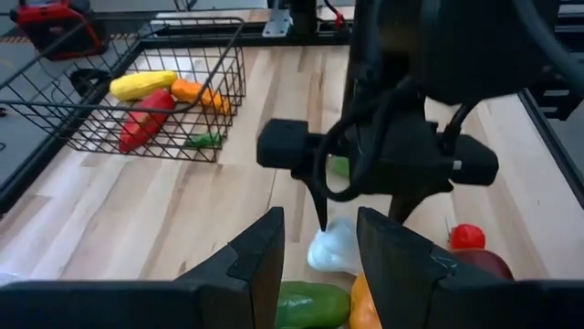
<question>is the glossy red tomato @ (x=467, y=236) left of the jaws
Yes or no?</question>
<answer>no</answer>
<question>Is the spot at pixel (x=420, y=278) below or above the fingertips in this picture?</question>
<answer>below</answer>
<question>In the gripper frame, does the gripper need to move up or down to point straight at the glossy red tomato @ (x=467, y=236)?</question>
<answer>down</answer>
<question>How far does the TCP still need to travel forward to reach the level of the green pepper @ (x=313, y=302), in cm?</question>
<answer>11.1 centimetres</answer>
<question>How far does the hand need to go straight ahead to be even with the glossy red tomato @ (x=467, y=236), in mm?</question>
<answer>161 millimetres</answer>
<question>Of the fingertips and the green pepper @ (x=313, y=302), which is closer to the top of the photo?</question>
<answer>the fingertips</answer>
